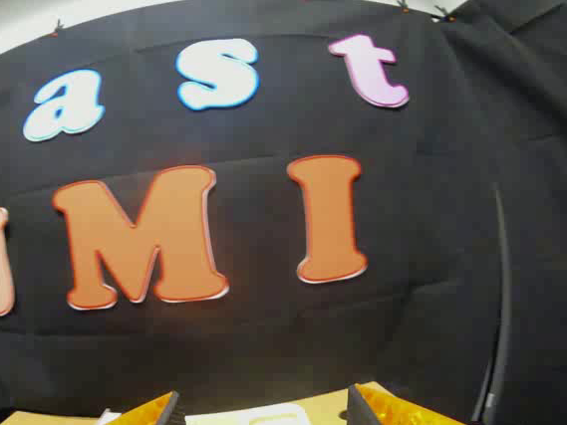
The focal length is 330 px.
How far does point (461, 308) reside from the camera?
0.736 metres

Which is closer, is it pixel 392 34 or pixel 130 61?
pixel 130 61

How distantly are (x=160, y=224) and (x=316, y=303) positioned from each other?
37.8 centimetres

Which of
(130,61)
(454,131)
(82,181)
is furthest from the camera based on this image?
(454,131)

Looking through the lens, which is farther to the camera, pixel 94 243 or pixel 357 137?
pixel 357 137

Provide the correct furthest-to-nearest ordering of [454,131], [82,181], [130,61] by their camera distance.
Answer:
[454,131] → [130,61] → [82,181]

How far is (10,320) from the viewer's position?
49.8cm

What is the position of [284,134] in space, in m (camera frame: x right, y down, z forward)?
(0.005, -0.192, 0.674)

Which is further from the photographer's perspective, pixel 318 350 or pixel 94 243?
pixel 318 350

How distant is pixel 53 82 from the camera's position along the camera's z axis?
0.601m

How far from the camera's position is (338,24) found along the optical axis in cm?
75.3

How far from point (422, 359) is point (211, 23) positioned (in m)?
1.164

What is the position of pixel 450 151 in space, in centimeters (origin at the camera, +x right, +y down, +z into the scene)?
(44.8, -19.7, 75.9)

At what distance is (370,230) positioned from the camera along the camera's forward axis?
69.7cm

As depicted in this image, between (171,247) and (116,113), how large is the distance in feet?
1.213

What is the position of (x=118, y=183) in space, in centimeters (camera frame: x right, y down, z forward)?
(-31.8, -7.3, 56.2)

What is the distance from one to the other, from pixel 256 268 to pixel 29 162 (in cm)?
59.3

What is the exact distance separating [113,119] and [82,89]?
16.5 centimetres

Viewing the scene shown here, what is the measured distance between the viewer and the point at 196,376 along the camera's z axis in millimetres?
611

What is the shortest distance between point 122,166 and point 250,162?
26.7cm

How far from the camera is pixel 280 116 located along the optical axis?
0.678m

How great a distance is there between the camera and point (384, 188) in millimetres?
711

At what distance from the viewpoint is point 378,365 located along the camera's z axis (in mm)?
750
